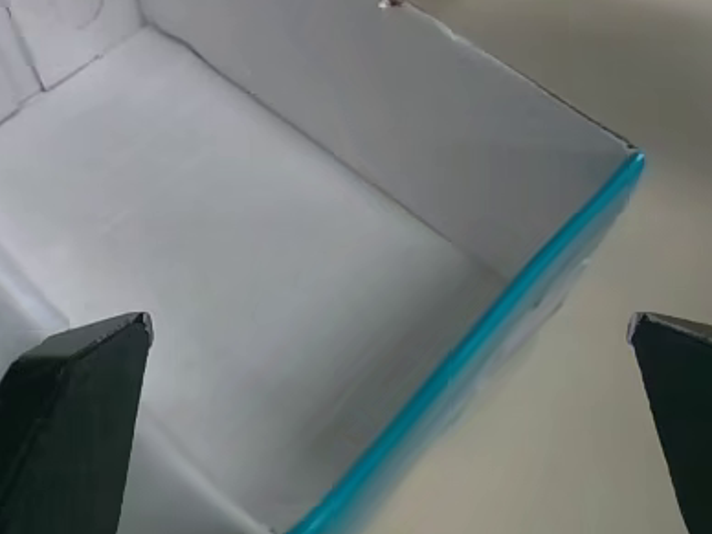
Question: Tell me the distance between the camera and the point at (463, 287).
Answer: Looks like 25.1 centimetres.

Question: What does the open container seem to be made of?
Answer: It seems to be made of cardboard or a similar thin, stiff board.

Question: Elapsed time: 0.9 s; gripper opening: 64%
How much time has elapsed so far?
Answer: 0.9 s

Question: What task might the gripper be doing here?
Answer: Possibly reaching for the edge of an open box

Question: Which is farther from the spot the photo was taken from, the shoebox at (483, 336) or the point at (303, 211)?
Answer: The point at (303, 211).

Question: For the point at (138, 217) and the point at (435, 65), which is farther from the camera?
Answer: Probably the point at (138, 217).

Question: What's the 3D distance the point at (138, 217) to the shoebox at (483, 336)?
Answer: About 15.0 centimetres, straight-line.

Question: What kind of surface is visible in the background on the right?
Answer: A plain beige surface

